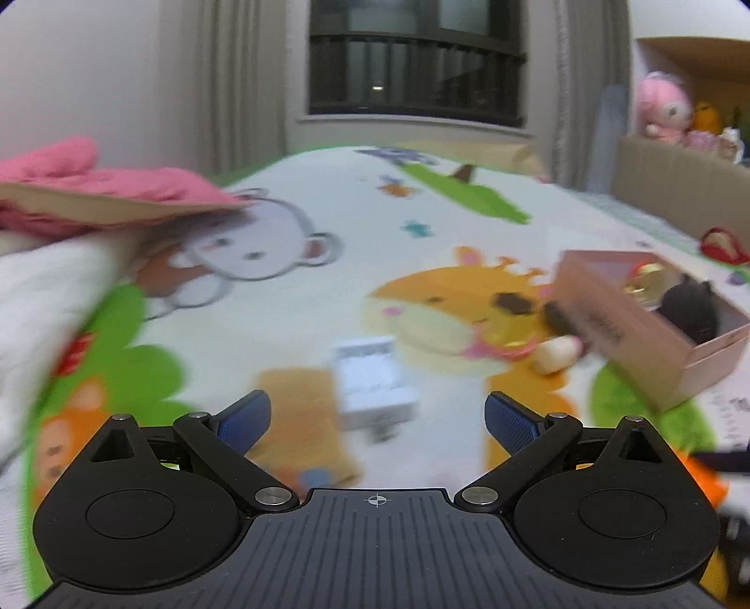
[INFO] the white battery charger located at (371, 381) breadth: 0.048 meters
[INFO] distance between the white battery charger located at (371, 381) and the box located at (624, 328): 0.228 meters
[INFO] camera range to the box located at (624, 328): 0.256 meters
